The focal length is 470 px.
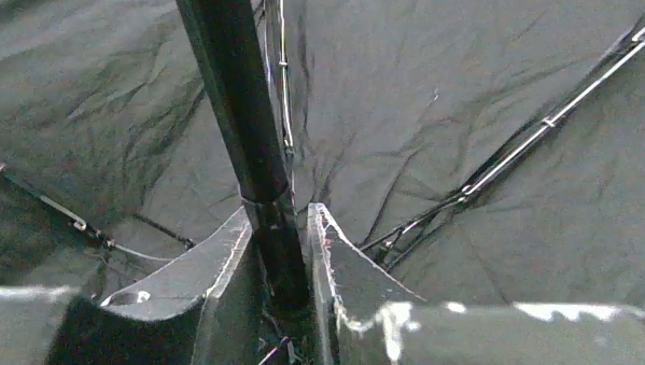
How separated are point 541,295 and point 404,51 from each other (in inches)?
8.33

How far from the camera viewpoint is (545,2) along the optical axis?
1.162 feet

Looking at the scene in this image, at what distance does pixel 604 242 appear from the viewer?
0.341 metres

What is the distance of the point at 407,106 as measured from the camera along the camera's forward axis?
14.80 inches

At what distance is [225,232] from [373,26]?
317 millimetres

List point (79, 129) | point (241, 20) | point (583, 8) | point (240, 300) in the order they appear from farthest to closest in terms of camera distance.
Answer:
point (583, 8) > point (79, 129) > point (240, 300) > point (241, 20)

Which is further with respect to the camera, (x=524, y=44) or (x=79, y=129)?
(x=524, y=44)

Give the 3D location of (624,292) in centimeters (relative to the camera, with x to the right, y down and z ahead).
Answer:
(20.8, 7.5, 33.1)

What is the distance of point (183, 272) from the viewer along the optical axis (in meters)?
0.087

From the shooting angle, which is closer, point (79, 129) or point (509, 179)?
point (79, 129)

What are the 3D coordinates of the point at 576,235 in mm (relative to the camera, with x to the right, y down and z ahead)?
(183, 38, 344)

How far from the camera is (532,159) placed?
1.177 ft

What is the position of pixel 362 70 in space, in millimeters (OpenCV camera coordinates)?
(33, -93, 384)

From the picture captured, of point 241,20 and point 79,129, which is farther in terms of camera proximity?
point 79,129

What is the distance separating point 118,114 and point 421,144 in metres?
0.227

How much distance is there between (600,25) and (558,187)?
125mm

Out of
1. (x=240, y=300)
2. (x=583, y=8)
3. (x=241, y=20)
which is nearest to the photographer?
(x=241, y=20)

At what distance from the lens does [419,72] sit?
1.240ft

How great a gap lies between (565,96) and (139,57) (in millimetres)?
321

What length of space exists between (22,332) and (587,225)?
379 mm

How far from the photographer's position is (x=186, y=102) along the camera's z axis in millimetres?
330

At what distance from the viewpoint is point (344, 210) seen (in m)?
0.365

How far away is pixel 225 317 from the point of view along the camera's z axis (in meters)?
0.078
